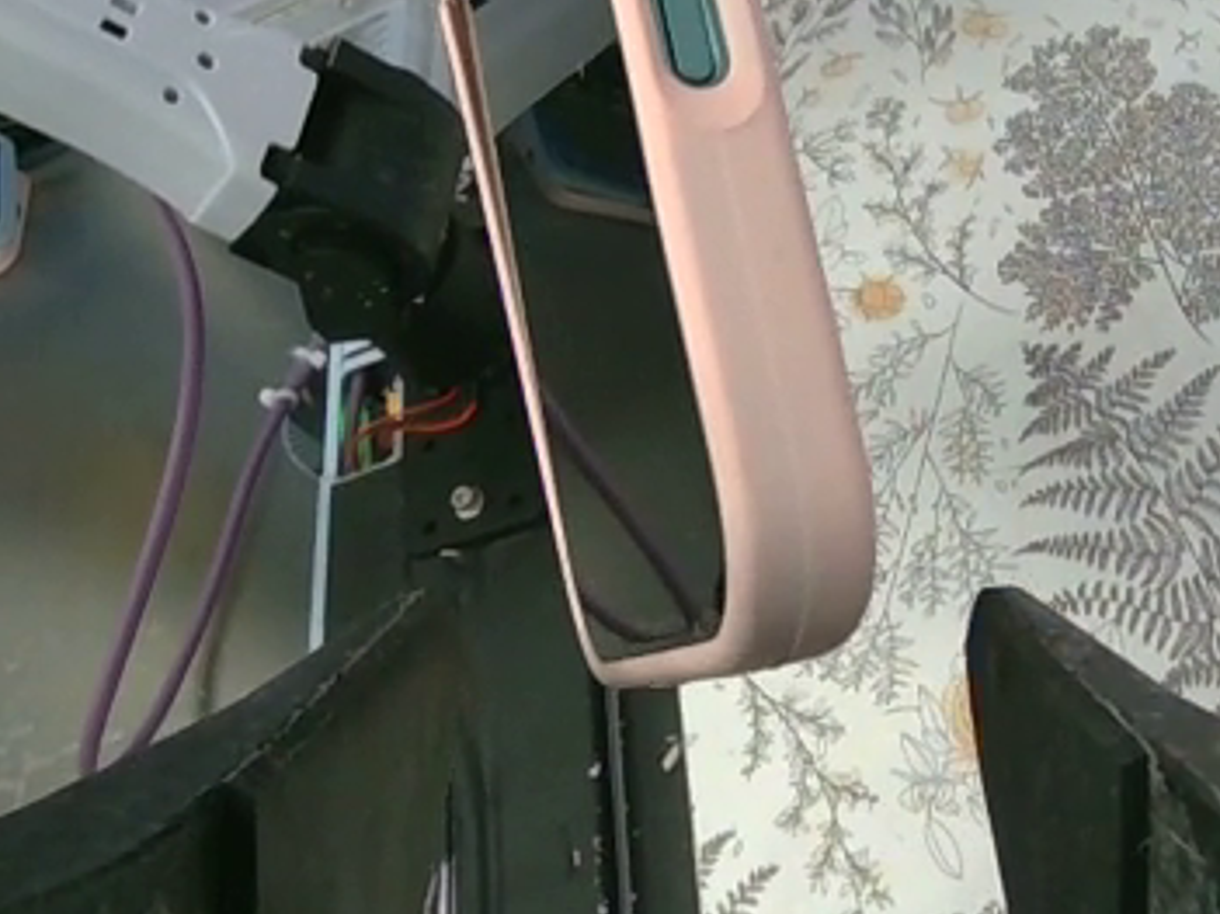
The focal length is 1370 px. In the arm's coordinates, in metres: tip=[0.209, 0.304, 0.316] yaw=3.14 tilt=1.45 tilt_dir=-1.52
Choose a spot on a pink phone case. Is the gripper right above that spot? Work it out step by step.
Pink phone case: pixel (749, 279)
Where the gripper would land: (703, 626)
Error right in the picture ≈ 0.025 m
Error up in the picture ≈ 0.000 m
Picture right, in the arm's axes = (cos(yaw), sin(yaw)) = (cos(3.14), sin(3.14)) = (-1.000, 0.002)
Picture up, in the arm's axes = (-sin(yaw), cos(yaw)) = (-0.002, -1.000)
Move = error right × picture right + error up × picture up = 0.025 × (-1.000, 0.002) + 0.000 × (-0.002, -1.000) = (-0.025, 0.000) m
New position = tip + move = (0.209, 0.304) + (-0.025, 0.000) = (0.184, 0.304) m
Length of the move = √((-0.025)² + 0.000²) = 0.025 m
Lined up (within 0.02 m)? 0.025 ≥ 0.02, so no
